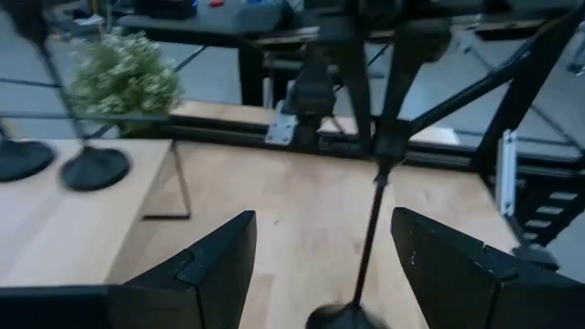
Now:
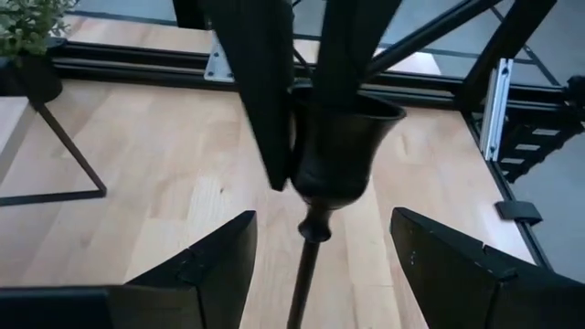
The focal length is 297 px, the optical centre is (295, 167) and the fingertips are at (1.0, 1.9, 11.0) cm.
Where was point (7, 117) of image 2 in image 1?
[156, 155]
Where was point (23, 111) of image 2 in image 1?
[166, 151]
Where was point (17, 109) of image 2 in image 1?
[162, 150]
